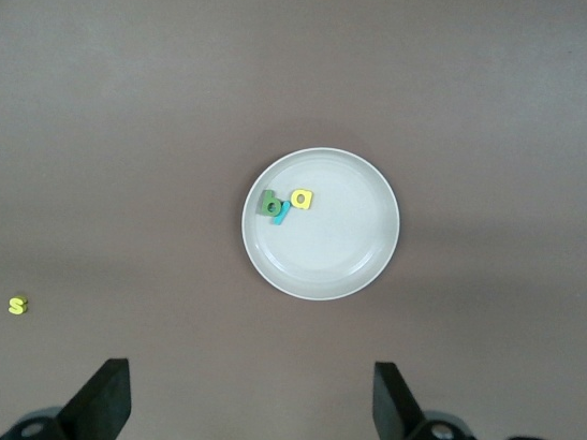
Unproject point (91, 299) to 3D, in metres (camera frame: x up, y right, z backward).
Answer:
(-0.112, -0.284, -0.574)

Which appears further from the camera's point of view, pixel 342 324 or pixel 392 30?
pixel 342 324

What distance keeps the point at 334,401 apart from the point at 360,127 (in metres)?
0.392

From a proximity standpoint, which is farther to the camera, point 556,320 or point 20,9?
point 556,320

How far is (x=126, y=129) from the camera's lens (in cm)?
52.2

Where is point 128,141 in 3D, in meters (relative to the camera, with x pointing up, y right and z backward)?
(0.101, -0.212, -0.525)

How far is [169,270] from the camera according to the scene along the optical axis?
0.564 m

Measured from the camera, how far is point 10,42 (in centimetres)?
49.8

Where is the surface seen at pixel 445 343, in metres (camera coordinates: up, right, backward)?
(-0.174, 0.213, -0.584)

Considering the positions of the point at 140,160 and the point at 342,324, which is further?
the point at 342,324

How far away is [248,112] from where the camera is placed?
1.695 ft

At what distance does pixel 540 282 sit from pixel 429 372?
0.638 ft

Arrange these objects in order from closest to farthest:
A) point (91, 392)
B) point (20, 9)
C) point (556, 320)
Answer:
1. point (91, 392)
2. point (20, 9)
3. point (556, 320)

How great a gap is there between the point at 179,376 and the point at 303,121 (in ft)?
1.316

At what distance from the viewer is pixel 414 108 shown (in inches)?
20.28

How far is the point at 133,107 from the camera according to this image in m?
0.516

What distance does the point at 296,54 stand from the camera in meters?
0.501

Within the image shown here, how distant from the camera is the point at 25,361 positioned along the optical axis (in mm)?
596

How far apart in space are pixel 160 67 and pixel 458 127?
377 millimetres

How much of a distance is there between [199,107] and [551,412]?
2.141 ft

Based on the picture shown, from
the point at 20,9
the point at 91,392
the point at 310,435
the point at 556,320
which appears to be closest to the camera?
the point at 91,392

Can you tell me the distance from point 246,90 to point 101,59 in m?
0.183

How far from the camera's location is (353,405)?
0.607m
